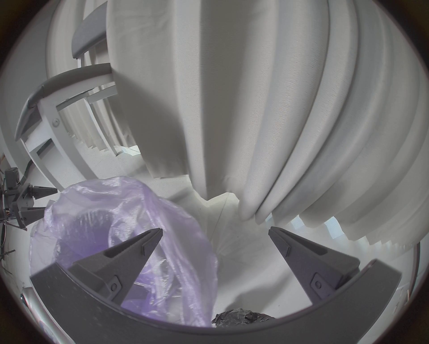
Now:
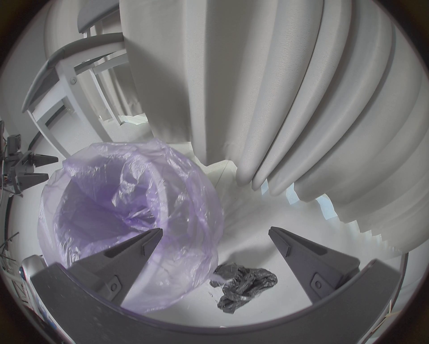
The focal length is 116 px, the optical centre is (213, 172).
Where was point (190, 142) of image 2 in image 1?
[187, 175]
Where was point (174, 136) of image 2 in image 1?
[170, 170]
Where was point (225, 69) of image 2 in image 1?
[220, 104]
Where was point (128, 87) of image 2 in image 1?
[124, 117]
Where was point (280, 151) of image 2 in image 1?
[286, 190]
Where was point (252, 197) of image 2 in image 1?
[256, 233]
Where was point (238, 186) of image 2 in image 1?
[241, 221]
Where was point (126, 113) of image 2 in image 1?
[122, 144]
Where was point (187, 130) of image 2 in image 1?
[184, 164]
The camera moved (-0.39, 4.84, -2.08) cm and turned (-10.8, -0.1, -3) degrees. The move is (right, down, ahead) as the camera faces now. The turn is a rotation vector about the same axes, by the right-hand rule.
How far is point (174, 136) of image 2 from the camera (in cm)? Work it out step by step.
In image 1: (170, 170)
Lens distortion: small
Without the rotation = (170, 170) rotated by (10.8, 0.1, 3) degrees = (170, 145)
Parallax in y = 145 - 136 = 9 px, too small to triangulate
Depth by eye ≈ 44.3 cm
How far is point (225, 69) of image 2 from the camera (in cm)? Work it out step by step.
In image 1: (220, 104)
Lens distortion: too large to triangulate
Depth by eye ≈ 17.4 cm
